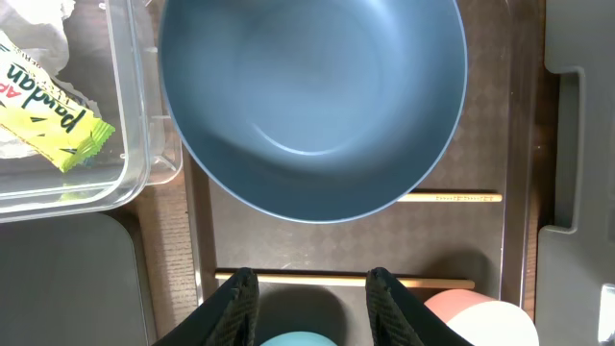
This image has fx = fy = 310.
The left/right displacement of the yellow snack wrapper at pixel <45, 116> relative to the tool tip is 0.151 m left.
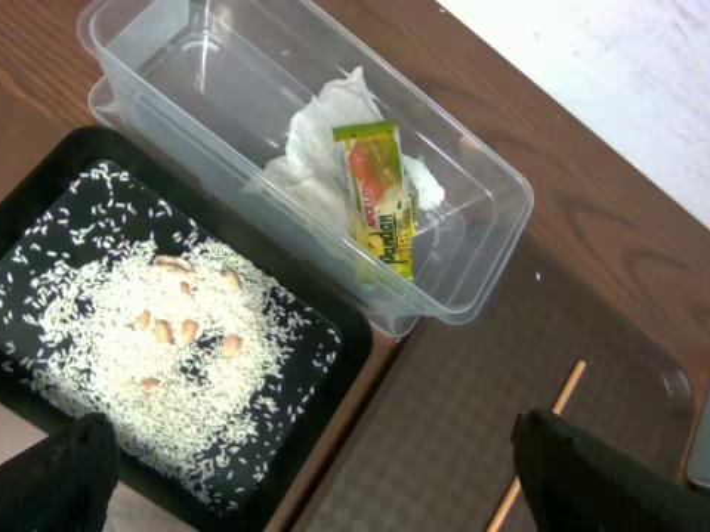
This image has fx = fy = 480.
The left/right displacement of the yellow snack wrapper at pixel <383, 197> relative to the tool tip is 0.058 m right.
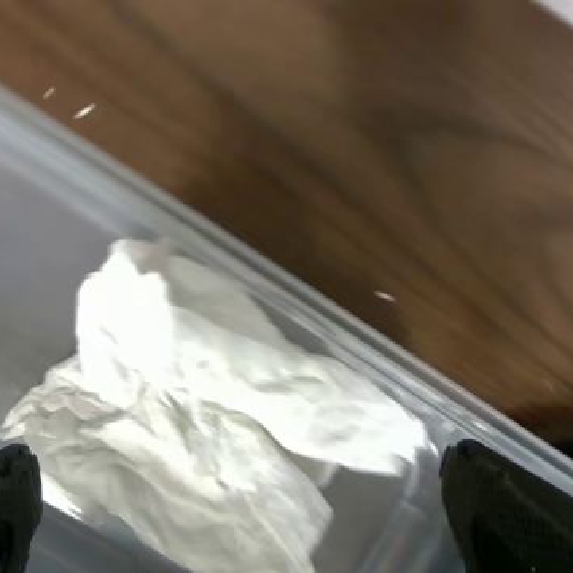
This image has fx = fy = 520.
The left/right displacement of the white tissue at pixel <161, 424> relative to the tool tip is 0.031 m left.
